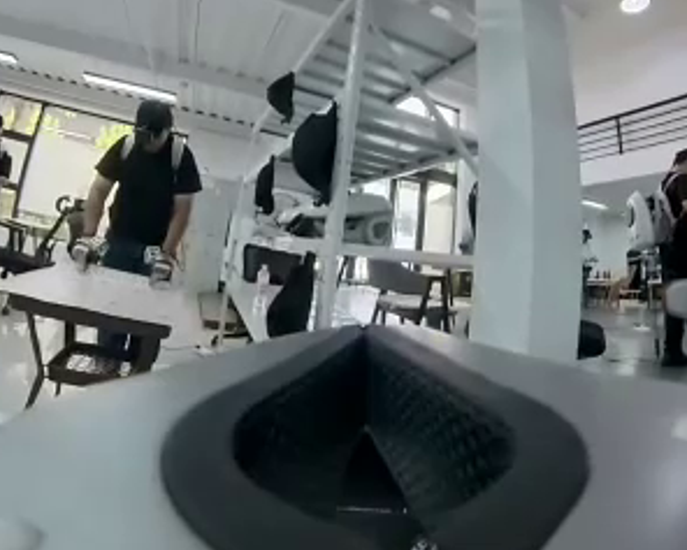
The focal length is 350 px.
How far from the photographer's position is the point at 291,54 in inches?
121.32

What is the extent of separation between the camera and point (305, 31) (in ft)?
8.675

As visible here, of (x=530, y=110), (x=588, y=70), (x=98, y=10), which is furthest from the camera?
(x=588, y=70)

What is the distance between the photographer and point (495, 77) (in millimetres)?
909

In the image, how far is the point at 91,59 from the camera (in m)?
3.104

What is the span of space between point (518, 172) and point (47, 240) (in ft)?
11.906

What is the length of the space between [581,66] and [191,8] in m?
7.430

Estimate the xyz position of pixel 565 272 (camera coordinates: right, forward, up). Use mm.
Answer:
(607, 893, -26)

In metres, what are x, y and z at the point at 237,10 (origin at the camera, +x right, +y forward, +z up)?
(-0.977, 2.378, 2.213)

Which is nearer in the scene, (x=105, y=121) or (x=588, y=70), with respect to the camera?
(x=105, y=121)

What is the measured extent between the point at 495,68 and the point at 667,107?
21.260ft

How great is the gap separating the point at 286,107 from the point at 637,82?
7.001 meters

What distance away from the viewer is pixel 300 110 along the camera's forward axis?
199.7 centimetres

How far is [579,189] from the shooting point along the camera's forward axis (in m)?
0.903

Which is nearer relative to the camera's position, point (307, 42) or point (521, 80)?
point (521, 80)

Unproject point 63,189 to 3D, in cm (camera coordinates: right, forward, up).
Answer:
(-410.9, 433.2, 95.2)

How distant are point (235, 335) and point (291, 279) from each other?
8.628 feet

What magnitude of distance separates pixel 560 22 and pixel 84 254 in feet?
8.140

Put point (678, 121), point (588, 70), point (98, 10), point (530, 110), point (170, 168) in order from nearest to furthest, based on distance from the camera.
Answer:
1. point (530, 110)
2. point (170, 168)
3. point (98, 10)
4. point (678, 121)
5. point (588, 70)

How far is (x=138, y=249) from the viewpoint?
2.023 meters

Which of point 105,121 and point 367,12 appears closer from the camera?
point 367,12

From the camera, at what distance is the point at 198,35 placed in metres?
2.806

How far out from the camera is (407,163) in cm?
158.4
